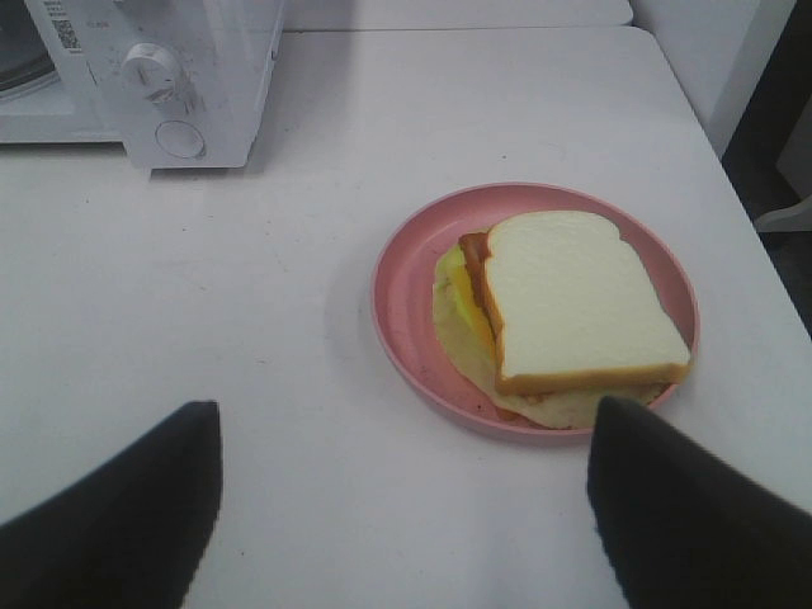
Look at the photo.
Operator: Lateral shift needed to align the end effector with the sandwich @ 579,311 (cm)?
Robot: 10.8 cm to the right
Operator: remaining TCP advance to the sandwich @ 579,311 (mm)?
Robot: 242 mm
